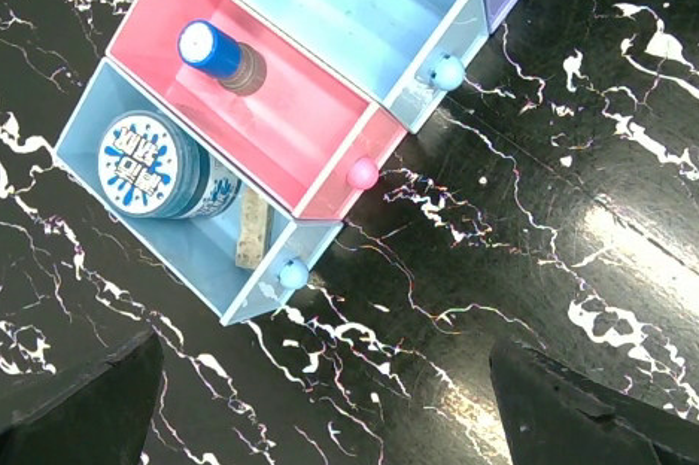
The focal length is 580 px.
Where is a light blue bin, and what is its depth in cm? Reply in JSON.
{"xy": [379, 8], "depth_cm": 36.8}
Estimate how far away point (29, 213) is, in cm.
47.0
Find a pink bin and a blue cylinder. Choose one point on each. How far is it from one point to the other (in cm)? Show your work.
Pink bin: at (306, 134), depth ≈ 38.7 cm
Blue cylinder: at (206, 48), depth ≈ 33.7 cm
Gap across the image ≈ 6.8 cm
Depth gap = 38.7 - 33.7 = 5.0 cm
Distance = √(gap across the image² + depth gap²) = √(6.8² + 5.0²) = 8.4 cm
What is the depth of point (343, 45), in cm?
37.6
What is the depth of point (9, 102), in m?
0.473
